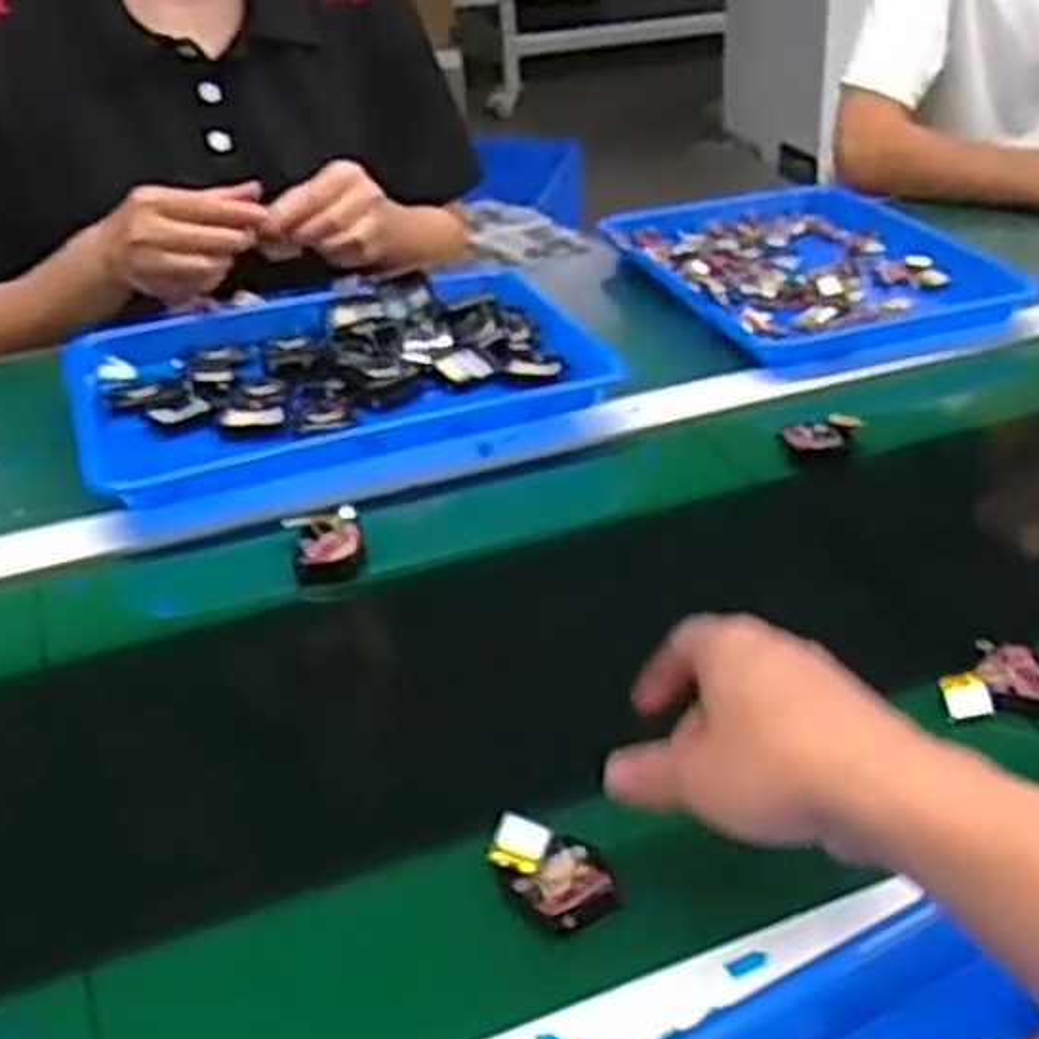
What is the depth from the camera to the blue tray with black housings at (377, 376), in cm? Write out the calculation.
Edges: (78, 462), (610, 349)
Actual size parallel to the image plane: about 36.2 cm
Size in the image = sqrt((610 - 78)^2 + (462 - 349)^2) = 544 px
Focal length: about 1280 px
Depth = focal length * actual size / size in the image = 1280 * 36.2 / 544 = 85.2 cm
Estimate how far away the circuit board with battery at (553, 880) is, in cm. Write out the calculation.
Edges: (489, 846), (617, 906)
Actual size parallel to the image plane: about 5.6 cm
Size in the image = sqrt((617 - 489)^2 + (906 - 846)^2) = 141 px
Depth = focal length * actual size / size in the image = 1280 * 5.6 / 141 = 50.8 cm
